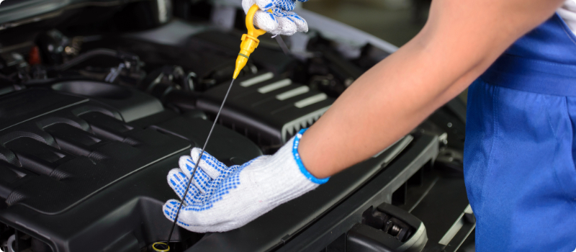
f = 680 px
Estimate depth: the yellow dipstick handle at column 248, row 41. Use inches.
35.2in.
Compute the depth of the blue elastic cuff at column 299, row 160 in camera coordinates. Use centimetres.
77.3cm.
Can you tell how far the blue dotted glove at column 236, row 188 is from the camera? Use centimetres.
83.8cm.
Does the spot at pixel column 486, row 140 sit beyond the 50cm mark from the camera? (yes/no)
Yes.
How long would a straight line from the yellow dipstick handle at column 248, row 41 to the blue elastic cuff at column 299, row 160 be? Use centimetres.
20.4cm.
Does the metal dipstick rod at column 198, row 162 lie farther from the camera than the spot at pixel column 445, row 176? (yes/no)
No.
